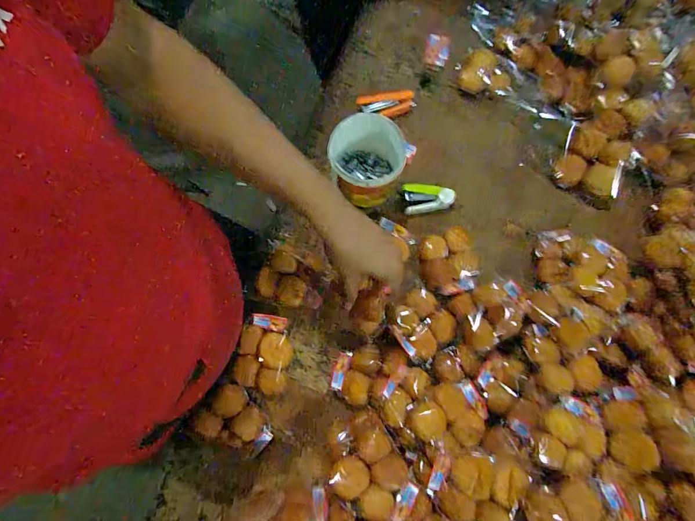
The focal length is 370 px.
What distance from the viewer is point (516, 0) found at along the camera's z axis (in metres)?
0.72

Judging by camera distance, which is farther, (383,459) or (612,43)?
(612,43)

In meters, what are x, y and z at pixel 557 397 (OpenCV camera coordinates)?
(0.288, 0.188, 0.511)

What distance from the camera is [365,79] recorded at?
693mm

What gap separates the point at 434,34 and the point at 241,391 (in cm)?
71.0

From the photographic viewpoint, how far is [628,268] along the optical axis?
59.4 centimetres

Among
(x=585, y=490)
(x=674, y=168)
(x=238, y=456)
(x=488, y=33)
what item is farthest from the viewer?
(x=488, y=33)

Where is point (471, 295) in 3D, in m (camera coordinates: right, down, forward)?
(0.194, 0.055, 0.580)

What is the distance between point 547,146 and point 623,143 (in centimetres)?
11.0

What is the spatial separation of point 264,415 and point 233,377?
0.07 m

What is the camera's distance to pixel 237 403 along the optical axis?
534 millimetres

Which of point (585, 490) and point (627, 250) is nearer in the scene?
point (585, 490)

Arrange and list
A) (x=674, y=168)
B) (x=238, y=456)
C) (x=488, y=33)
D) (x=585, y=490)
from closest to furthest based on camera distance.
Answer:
1. (x=585, y=490)
2. (x=238, y=456)
3. (x=674, y=168)
4. (x=488, y=33)

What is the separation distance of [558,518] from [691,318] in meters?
0.34

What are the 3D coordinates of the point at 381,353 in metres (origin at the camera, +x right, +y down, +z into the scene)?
(0.049, 0.136, 0.544)

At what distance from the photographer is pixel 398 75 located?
2.288ft

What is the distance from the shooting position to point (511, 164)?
68.5 centimetres

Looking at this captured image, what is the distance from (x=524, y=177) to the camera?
680 mm

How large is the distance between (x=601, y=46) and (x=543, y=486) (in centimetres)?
69.4

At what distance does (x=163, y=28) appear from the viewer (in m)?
0.32

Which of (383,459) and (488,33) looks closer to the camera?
(383,459)

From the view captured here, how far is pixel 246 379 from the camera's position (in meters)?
0.55

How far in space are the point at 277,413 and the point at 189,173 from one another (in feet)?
1.19
